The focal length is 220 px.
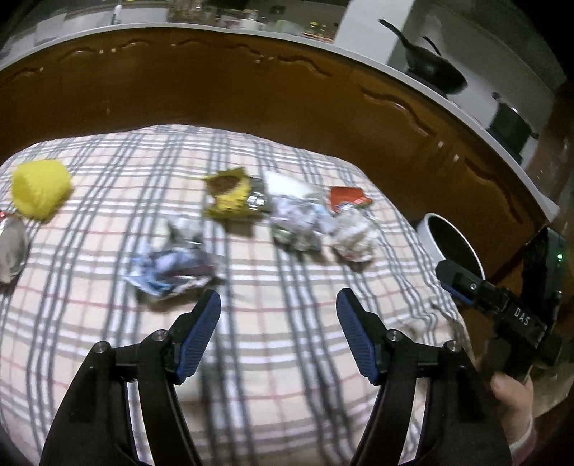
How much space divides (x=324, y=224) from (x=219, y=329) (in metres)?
0.13

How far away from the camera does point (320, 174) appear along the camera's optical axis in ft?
1.23

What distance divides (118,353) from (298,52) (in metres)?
1.08

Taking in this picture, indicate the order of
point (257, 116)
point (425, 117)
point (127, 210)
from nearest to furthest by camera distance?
1. point (127, 210)
2. point (425, 117)
3. point (257, 116)

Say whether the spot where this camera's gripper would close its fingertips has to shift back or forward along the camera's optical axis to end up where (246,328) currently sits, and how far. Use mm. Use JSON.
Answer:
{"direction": "forward", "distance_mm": 36}

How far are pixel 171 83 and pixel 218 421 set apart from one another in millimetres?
1451

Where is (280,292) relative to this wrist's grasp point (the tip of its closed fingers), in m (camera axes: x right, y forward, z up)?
(0.004, 0.069, -0.017)

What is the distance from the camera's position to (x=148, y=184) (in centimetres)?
23.7

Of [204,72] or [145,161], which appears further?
[204,72]

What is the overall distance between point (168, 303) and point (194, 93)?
143.0cm

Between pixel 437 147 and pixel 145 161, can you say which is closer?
pixel 145 161

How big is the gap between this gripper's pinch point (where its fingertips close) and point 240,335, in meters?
0.06

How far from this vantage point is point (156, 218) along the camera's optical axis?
208 mm

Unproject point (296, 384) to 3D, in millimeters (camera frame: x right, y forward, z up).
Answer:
(16, 144, -114)

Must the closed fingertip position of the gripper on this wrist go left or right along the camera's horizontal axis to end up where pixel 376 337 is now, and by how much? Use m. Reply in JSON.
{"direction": "right", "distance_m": 0.040}

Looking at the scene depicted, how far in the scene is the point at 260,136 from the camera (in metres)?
1.08

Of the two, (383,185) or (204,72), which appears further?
(204,72)

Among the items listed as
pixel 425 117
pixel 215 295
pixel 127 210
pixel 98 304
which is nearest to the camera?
pixel 215 295

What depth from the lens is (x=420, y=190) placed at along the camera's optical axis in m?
0.66

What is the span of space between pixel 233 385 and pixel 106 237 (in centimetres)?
17.8

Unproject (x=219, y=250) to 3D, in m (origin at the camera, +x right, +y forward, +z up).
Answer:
(-0.055, 0.210, -0.014)

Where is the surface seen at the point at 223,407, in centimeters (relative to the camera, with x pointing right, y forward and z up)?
(-3.7, 11.8, -11.9)

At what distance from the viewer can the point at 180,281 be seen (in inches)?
6.03

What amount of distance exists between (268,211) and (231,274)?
10.0 centimetres

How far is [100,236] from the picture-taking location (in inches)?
6.72

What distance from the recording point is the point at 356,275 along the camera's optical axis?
244mm

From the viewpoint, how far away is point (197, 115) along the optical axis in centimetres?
127.4
